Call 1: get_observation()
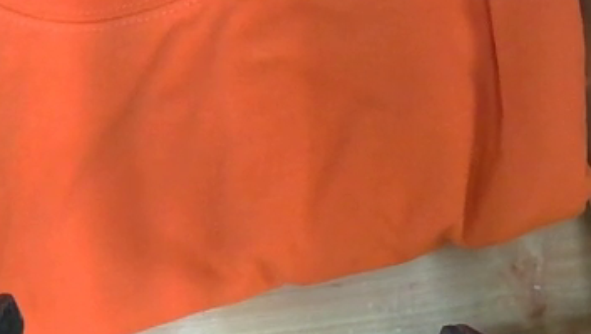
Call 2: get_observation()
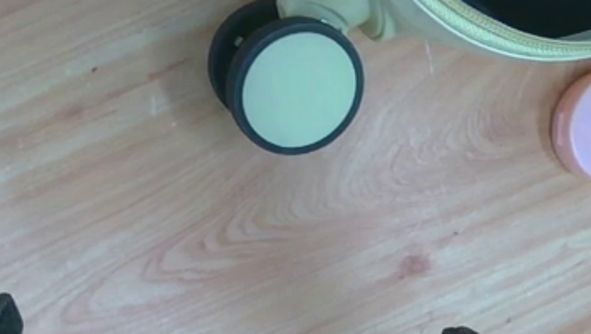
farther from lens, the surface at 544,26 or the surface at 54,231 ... The surface at 54,231.
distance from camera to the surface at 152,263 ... 0.334m.
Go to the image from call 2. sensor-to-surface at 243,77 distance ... 0.279m.
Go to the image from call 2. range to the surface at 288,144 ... 0.295m.
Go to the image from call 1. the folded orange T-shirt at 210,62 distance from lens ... 0.269m.
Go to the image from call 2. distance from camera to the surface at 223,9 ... 0.328m.
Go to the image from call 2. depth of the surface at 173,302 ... 0.338m.
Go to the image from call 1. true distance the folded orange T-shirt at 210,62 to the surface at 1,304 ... 0.144m.
